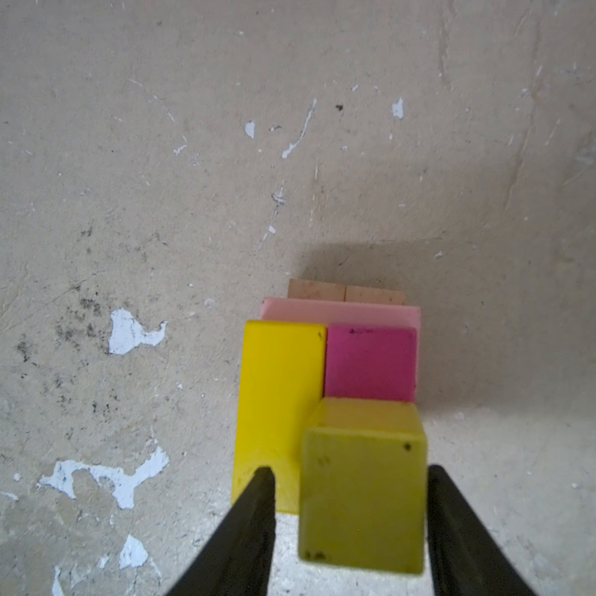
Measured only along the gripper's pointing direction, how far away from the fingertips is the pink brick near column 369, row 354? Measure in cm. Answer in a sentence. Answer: Measured along the approach axis, the fingertips are short of the pink brick near column 369, row 354 by 2.8cm.
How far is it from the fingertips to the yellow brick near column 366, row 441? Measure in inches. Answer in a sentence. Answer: The gap from the gripper tips to the yellow brick near column 366, row 441 is around 1.0in.
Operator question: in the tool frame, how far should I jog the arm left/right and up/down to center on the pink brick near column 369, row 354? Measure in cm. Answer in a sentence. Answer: The sideways and vertical offset from the gripper's axis to the pink brick near column 369, row 354 is 0.9cm to the right and 2.2cm up.
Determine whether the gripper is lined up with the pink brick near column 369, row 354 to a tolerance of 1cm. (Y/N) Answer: N
